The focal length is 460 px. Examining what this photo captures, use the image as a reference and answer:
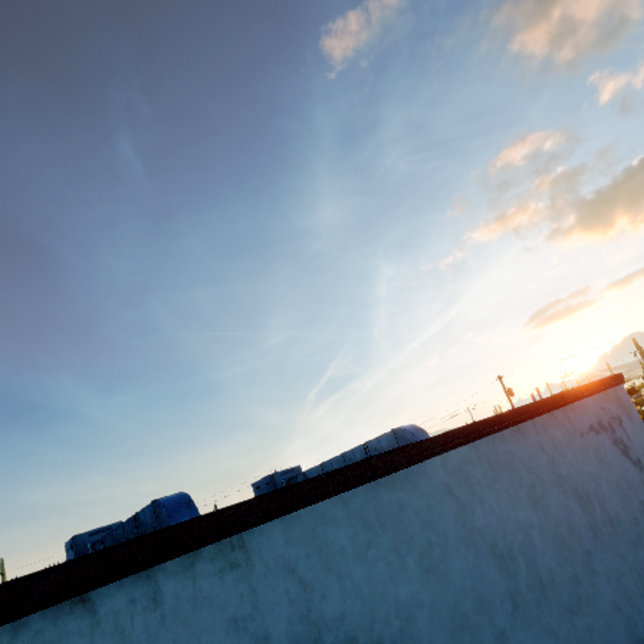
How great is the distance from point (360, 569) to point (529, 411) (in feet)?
14.2

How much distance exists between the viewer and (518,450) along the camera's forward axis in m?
7.02

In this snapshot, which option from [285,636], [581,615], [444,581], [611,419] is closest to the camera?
[285,636]

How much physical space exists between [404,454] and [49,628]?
379 cm

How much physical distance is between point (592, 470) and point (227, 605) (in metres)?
6.91

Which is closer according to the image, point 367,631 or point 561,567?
point 367,631

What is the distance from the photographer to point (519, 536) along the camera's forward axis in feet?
20.2

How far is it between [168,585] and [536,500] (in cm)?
539

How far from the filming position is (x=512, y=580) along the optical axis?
572cm

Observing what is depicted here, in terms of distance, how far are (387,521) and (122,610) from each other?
109 inches

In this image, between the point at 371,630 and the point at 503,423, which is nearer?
the point at 371,630

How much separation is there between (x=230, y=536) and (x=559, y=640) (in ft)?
15.5

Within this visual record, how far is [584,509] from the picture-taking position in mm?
7214

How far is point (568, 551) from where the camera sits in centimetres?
654

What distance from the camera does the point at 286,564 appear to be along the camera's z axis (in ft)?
14.4

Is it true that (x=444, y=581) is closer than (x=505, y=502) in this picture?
Yes

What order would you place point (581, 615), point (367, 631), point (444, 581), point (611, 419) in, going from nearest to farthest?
point (367, 631), point (444, 581), point (581, 615), point (611, 419)

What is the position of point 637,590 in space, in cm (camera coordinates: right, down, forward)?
(513, 441, 697)

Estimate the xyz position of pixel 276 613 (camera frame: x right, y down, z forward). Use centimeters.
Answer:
(-39, 267, 413)

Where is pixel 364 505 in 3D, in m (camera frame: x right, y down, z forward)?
(0.50, 2.12, 5.12)

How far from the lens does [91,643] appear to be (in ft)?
11.2

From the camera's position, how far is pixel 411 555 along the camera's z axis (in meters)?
5.13

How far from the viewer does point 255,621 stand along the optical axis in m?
4.01
